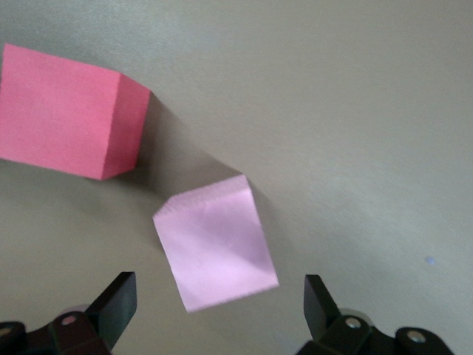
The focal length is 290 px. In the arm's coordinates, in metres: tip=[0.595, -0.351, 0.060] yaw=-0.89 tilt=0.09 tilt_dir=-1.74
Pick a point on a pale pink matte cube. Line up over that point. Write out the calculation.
Pale pink matte cube: at (216, 241)
Where the gripper would land: (220, 286)
Gap right in the image ≈ -0.002 m
Gap up in the image ≈ 0.029 m
Image right, in the arm's axes = (cos(yaw), sin(yaw)) = (cos(-0.89), sin(-0.89)) = (0.629, -0.777)
Image up, in the arm's axes = (-sin(yaw), cos(yaw)) = (0.777, 0.629)
Move = gap right × image right + gap up × image up = -0.002 × (0.629, -0.777) + 0.029 × (0.777, 0.629) = (0.021, 0.020) m
Target = tip + move = (0.595, -0.351) + (0.021, 0.020) = (0.616, -0.331) m
Distance to move = √(0.021² + 0.020²) = 0.029 m
Already lined up (within 0.02 m)? 0.029 ≥ 0.02, so no
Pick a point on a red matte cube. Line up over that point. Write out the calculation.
Red matte cube: at (67, 112)
Where the gripper would land: (220, 286)
Gap right in the image ≈ -0.080 m
Gap up in the image ≈ 0.100 m
Image right, in the arm's axes = (cos(yaw), sin(yaw)) = (cos(-0.89), sin(-0.89)) = (0.629, -0.777)
Image up, in the arm's axes = (-sin(yaw), cos(yaw)) = (0.777, 0.629)
Move = gap right × image right + gap up × image up = -0.080 × (0.629, -0.777) + 0.100 × (0.777, 0.629) = (0.027, 0.125) m
Target = tip + move = (0.595, -0.351) + (0.027, 0.125) = (0.622, -0.226) m
Distance to move = √(0.027² + 0.125²) = 0.128 m
Already lined up (within 0.02 m)? 0.128 ≥ 0.02, so no
